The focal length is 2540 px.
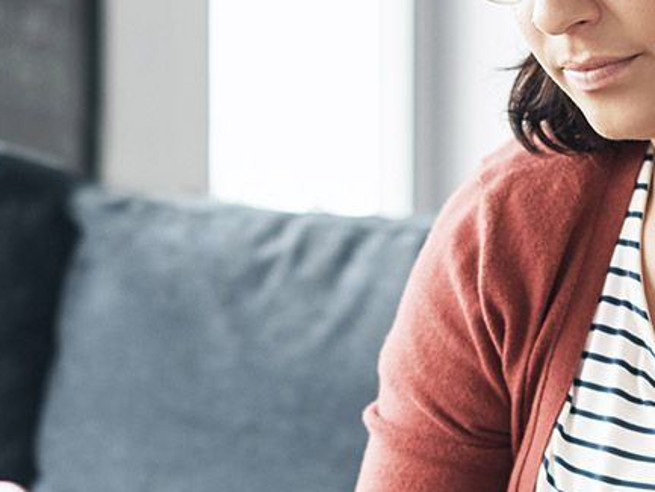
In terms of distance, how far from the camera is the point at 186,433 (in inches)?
78.4

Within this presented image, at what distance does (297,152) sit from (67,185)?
1954 mm

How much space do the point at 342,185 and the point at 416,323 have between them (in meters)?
2.85

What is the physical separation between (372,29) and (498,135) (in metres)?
0.28

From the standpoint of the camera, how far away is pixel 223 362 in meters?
2.00

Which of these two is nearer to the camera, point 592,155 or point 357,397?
point 592,155

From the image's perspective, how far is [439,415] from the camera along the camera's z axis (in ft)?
4.51

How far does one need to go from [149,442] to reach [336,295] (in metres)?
0.19

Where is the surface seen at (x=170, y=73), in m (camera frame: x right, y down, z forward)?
(-0.22, -0.24, 3.56)

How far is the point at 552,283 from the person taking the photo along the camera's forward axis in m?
1.36

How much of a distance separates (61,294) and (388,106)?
7.12 ft

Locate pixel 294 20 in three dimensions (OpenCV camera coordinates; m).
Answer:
(-0.05, -0.36, 4.10)

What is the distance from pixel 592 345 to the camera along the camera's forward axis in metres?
1.35

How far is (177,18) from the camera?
3575mm

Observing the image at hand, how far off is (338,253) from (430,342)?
0.64 m

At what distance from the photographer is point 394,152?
14.0ft

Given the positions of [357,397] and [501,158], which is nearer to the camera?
[501,158]

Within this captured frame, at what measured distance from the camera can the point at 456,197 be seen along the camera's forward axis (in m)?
1.49

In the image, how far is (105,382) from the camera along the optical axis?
80.7 inches

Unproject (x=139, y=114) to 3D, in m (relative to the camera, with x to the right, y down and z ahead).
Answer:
(-0.26, -0.18, 3.51)
